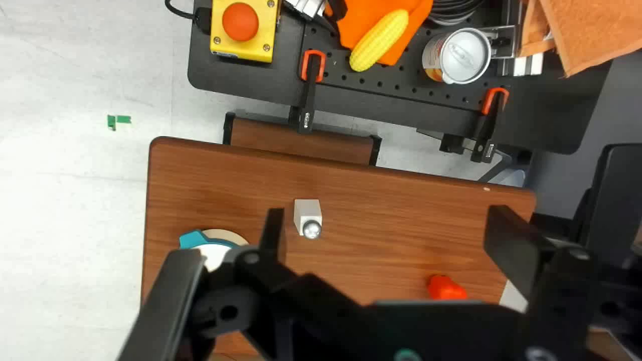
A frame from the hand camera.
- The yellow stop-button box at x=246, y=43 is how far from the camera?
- About 16.6 in from the camera.
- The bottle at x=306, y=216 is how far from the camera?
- About 19.5 in from the camera.
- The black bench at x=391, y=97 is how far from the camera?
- About 20.4 in from the camera.
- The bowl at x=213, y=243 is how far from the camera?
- About 19.4 in from the camera.
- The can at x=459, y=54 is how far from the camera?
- About 17.5 in from the camera.
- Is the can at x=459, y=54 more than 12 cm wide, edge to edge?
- No
